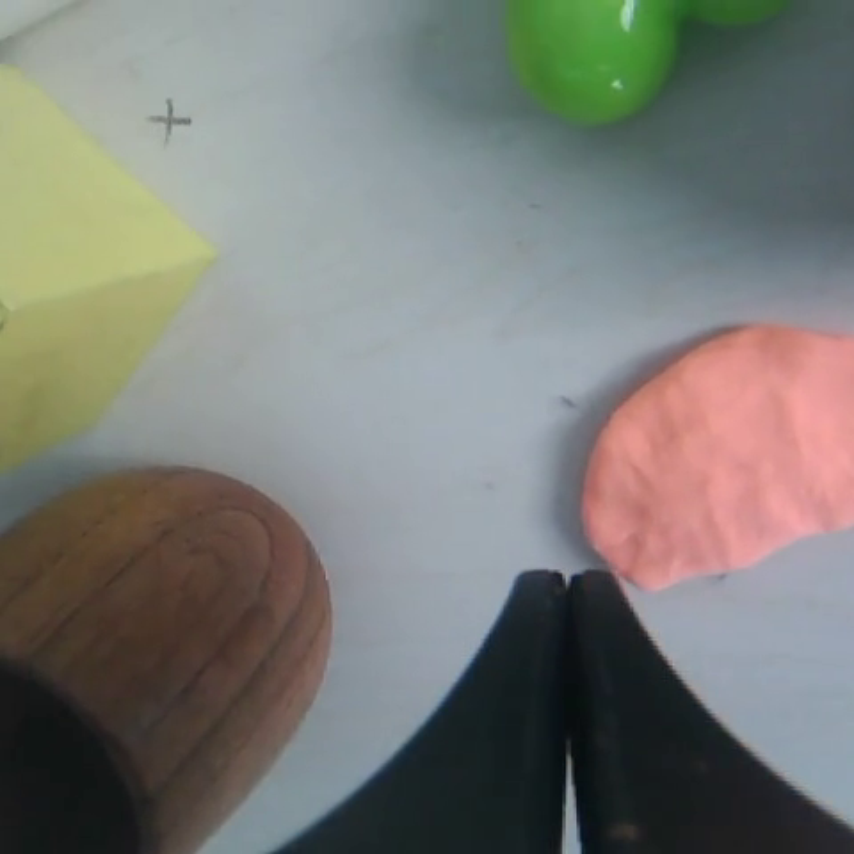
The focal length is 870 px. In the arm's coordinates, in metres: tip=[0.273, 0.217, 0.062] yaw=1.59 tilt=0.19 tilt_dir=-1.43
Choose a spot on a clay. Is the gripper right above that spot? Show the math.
Clay: at (781, 435)
Spot straight below the gripper: (625, 435)
Gap right in the picture ≈ 0.031 m
Gap up in the picture ≈ 0.005 m
Picture right, in the arm's axes = (cos(yaw), sin(yaw)) = (cos(1.59), sin(1.59)) = (-0.019, 1.000)
Picture up, in the arm's axes = (-sin(yaw), cos(yaw)) = (-1.000, -0.019)
Move = gap right × picture right + gap up × picture up = 0.031 × (-0.019, 1.000) + 0.005 × (-1.000, -0.019) = (-0.006, 0.031) m
Goal = tip + move = (0.273, 0.217) + (-0.006, 0.031) = (0.267, 0.248) m
Distance to move = √((-0.006)² + 0.031²) = 0.032 m
Lined up (within 0.02 m)? 0.032 ≥ 0.02, so no
